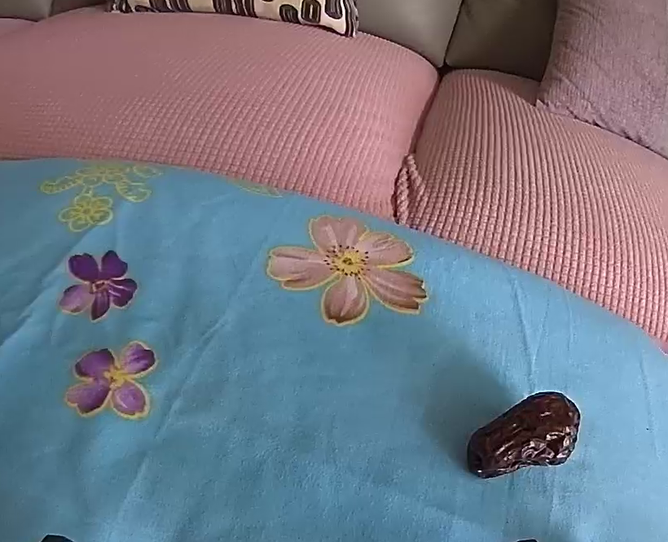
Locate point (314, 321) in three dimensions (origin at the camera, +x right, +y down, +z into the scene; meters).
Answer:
(-0.010, 0.025, 0.249)

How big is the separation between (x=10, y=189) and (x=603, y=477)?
1.318 ft

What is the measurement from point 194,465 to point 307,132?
0.32 m

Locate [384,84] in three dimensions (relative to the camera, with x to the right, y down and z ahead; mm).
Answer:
(62, -228, 573)

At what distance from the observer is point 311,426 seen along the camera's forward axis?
20.5 cm

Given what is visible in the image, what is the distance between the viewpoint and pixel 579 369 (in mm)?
259

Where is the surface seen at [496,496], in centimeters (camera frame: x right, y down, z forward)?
(7.4, 9.5, 19.7)

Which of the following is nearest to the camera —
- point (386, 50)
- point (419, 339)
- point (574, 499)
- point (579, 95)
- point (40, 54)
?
point (574, 499)

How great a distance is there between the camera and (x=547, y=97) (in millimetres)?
597

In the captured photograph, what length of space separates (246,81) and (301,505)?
0.42 meters

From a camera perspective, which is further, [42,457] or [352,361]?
[352,361]

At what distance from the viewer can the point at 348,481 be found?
0.19 meters

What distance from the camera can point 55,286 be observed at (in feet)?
0.77

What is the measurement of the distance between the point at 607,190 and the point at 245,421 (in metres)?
0.43

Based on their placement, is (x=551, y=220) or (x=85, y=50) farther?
(x=85, y=50)

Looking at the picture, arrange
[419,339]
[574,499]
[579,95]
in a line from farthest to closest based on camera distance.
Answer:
[579,95], [419,339], [574,499]

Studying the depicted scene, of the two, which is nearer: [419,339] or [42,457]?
[42,457]

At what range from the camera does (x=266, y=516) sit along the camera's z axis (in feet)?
0.57

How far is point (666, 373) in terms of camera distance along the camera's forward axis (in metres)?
0.27

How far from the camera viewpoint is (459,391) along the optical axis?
0.23 metres

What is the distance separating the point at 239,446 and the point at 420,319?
4.74 inches

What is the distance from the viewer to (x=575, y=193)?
0.43m

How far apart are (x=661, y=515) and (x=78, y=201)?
15.13 inches
